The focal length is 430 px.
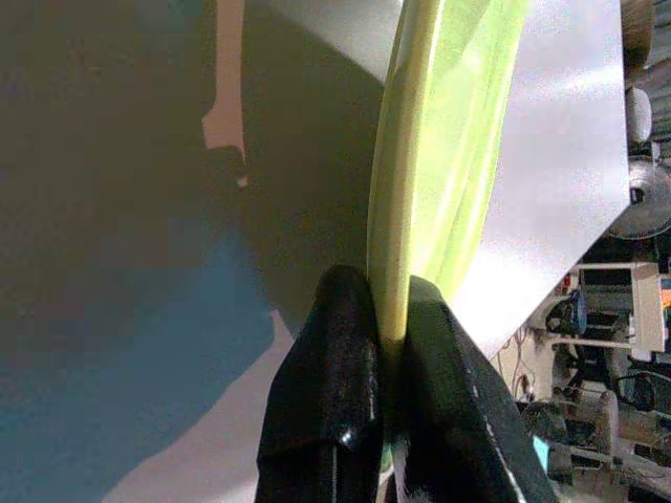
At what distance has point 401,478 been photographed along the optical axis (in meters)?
0.07

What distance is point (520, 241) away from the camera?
30.9 cm

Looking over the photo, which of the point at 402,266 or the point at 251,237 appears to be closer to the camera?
the point at 402,266

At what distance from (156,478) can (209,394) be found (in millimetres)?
21

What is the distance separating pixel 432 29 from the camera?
6.5 centimetres

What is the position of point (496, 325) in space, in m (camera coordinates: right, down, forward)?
(0.100, 0.047, 0.270)

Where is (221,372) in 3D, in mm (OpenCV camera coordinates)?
(-30, 31, 108)

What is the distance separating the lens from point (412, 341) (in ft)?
0.22

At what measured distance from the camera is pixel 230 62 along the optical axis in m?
0.11

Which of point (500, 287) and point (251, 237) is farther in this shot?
point (500, 287)

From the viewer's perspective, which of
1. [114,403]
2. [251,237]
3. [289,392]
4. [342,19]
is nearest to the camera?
[289,392]

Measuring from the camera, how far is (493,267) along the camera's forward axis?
0.27 m

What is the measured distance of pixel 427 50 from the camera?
6.4 centimetres

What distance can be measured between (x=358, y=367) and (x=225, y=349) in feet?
0.18

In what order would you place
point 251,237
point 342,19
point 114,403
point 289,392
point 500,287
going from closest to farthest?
point 289,392 < point 114,403 < point 251,237 < point 342,19 < point 500,287

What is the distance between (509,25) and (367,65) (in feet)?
0.24

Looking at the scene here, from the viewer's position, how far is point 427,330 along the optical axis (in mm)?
68

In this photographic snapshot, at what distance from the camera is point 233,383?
11.0 cm

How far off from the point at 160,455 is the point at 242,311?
3.8 centimetres

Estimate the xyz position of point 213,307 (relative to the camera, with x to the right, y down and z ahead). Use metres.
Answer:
(-0.031, 0.014, 0.106)

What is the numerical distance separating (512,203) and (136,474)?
0.27 meters

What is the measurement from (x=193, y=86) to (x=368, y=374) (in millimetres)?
84

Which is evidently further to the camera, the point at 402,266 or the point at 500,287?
the point at 500,287
